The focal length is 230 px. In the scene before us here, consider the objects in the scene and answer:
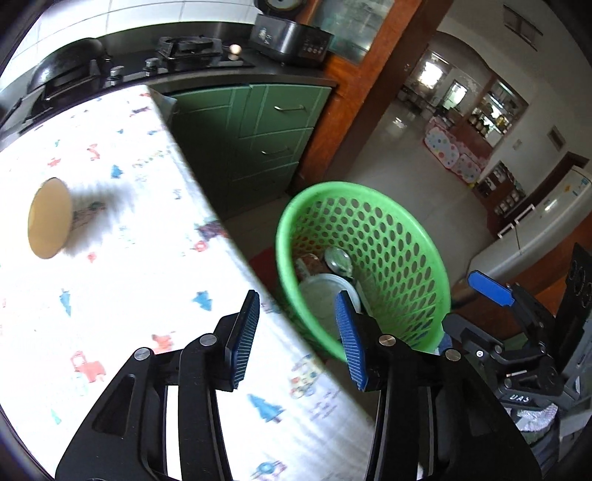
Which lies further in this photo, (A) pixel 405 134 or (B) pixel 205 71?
(A) pixel 405 134

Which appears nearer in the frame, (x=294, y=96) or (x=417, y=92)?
(x=294, y=96)

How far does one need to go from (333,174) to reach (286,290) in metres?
1.075

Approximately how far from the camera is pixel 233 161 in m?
0.795

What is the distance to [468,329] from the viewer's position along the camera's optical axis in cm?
11.6

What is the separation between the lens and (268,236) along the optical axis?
3.777 feet

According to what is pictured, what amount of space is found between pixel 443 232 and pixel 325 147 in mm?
1522

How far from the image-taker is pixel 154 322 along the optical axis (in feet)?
0.461

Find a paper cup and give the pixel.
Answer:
(50, 218)

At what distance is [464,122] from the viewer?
9.743ft

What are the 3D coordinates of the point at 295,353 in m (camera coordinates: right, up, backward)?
(-0.002, -0.090, -0.166)

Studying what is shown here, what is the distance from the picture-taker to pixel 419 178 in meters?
2.243

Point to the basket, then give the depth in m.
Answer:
[407,237], 0.360 m

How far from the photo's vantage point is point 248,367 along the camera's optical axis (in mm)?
148

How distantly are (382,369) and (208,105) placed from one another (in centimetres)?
68.6

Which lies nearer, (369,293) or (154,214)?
(154,214)

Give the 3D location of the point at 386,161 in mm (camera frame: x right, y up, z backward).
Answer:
(916, 811, -2154)

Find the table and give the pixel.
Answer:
(122, 281)

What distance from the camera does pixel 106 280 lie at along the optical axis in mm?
139

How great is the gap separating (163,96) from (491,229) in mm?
3737
